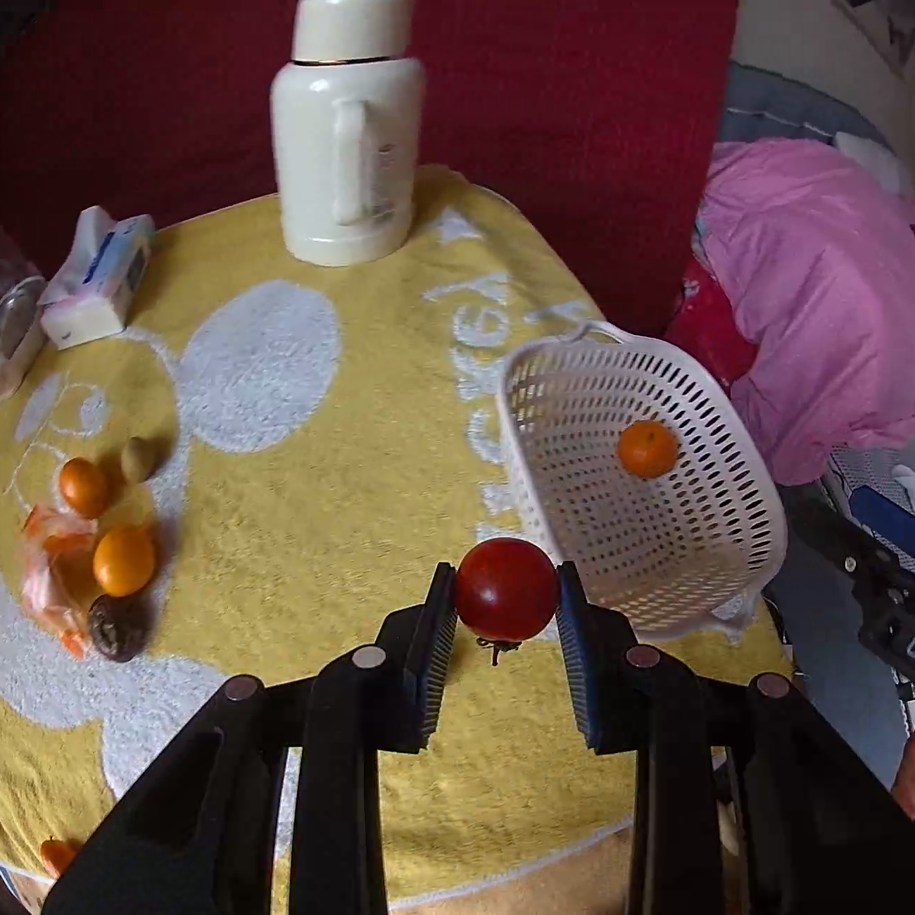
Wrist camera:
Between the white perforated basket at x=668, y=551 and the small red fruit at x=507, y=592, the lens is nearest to the small red fruit.
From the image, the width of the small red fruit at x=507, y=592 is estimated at 0.029 meters.
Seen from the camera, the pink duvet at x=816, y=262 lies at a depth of 0.732 meters.
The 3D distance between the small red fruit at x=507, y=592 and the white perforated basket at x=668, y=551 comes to 0.188 meters.
